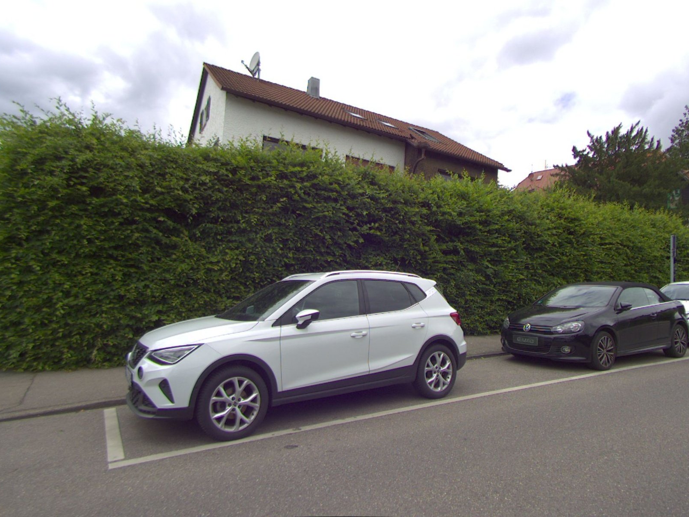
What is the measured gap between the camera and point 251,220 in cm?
800

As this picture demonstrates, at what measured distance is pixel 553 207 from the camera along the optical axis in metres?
13.1

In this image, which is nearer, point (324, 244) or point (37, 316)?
point (37, 316)

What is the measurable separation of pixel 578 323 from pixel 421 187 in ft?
17.9

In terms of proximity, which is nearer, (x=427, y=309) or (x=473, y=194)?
(x=427, y=309)

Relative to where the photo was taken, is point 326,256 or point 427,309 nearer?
point 427,309

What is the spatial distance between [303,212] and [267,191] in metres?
0.80

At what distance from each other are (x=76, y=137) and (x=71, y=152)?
0.64 m

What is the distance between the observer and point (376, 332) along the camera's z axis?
186 inches

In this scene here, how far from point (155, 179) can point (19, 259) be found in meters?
2.43

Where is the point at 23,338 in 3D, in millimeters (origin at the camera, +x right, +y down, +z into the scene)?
(-4873, 1168, 6447)

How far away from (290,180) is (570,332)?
5.67 meters

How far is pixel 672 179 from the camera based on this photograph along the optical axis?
32.2 meters

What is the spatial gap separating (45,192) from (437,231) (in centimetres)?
807

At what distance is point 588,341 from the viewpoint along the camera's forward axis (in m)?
6.88

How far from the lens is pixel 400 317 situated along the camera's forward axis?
16.4 feet

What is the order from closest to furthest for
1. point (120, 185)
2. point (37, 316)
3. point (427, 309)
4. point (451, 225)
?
point (427, 309) < point (37, 316) < point (120, 185) < point (451, 225)

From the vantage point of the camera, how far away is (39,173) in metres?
7.11

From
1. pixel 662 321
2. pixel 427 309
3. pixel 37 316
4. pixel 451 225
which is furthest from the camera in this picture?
pixel 451 225

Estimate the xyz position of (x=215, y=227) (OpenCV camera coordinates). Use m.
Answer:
(-2.38, -0.55, 7.88)

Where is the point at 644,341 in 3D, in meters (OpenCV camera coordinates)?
(5.43, 1.43, 7.63)

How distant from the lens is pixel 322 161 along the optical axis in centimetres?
963

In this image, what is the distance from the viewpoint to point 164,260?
740 cm
